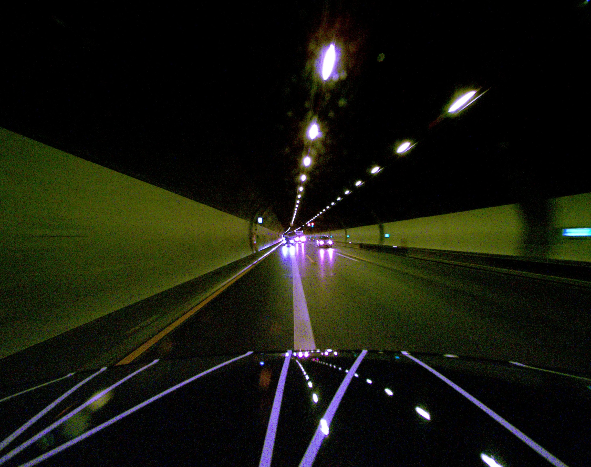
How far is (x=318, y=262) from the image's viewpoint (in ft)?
43.9

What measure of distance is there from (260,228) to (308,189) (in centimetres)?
881

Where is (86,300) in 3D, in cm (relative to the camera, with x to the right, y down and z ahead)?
(-386, 123, 396)

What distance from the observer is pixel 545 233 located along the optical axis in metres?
11.6

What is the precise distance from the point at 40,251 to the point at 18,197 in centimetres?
84

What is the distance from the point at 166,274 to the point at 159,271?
0.28m

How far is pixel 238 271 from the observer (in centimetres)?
1057

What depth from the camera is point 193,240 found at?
891 cm

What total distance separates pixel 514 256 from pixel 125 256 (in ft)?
58.2

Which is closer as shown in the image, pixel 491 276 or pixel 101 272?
pixel 101 272

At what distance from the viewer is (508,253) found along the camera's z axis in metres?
13.3

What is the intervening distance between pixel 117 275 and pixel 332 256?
13.8 meters

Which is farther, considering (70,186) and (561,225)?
(561,225)

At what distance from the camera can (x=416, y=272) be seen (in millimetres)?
9162

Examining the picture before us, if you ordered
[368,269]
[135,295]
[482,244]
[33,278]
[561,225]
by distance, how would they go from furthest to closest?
1. [482,244]
2. [561,225]
3. [368,269]
4. [135,295]
5. [33,278]

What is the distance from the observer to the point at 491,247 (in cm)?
1450

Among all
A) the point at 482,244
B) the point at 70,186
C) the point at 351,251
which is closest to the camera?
the point at 70,186

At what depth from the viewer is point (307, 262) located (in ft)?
45.4

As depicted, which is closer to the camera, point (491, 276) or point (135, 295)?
point (135, 295)

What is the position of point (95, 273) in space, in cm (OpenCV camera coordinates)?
(-398, 79, 430)

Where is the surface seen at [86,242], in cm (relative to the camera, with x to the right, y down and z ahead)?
(-406, 19, 421)

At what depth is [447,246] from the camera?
18.4 metres

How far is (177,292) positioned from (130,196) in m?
2.96
